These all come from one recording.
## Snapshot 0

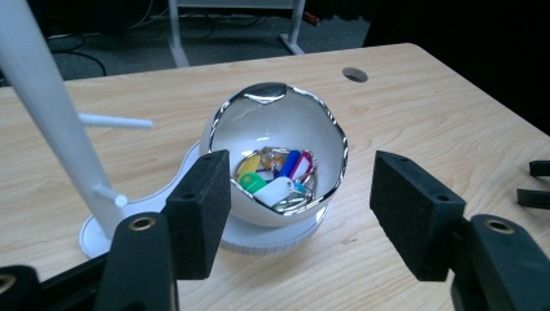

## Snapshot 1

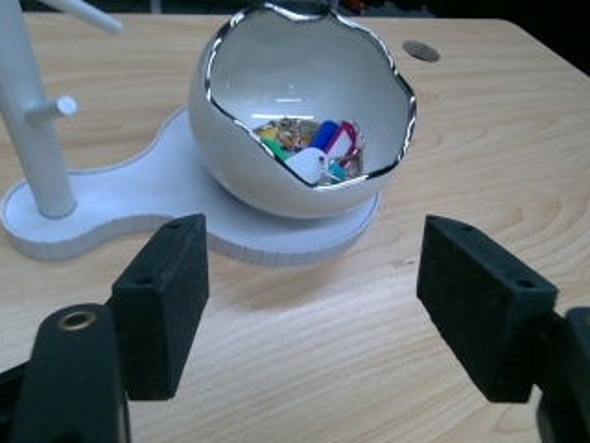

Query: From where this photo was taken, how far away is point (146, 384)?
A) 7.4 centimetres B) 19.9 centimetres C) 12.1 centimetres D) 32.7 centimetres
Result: A
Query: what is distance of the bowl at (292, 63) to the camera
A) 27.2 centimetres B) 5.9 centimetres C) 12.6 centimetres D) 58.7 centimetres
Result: A
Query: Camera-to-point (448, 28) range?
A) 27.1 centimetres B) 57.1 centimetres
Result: B
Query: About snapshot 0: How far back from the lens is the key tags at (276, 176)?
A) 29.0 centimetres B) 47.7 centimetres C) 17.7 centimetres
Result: A
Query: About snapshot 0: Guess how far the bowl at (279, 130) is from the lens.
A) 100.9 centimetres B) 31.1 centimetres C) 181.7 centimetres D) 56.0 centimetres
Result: B
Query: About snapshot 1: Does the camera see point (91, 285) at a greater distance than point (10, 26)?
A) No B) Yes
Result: B
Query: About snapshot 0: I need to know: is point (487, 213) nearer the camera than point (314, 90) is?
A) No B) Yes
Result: B
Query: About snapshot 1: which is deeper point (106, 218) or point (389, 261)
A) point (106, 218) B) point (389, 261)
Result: B
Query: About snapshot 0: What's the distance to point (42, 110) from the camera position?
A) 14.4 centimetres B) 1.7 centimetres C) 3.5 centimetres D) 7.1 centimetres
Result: A
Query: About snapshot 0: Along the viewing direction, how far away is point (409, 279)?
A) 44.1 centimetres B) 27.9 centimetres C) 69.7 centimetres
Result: B
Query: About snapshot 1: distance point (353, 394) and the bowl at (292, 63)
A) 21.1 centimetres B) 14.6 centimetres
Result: A
